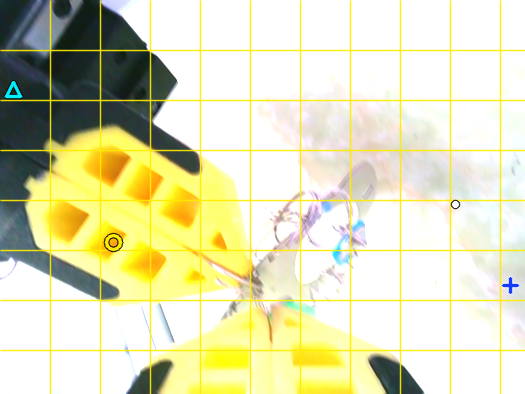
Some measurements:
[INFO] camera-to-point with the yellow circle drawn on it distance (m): 0.094
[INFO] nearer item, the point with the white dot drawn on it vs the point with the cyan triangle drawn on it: point with the cyan triangle drawn on it
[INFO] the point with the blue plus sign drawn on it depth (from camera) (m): 0.234
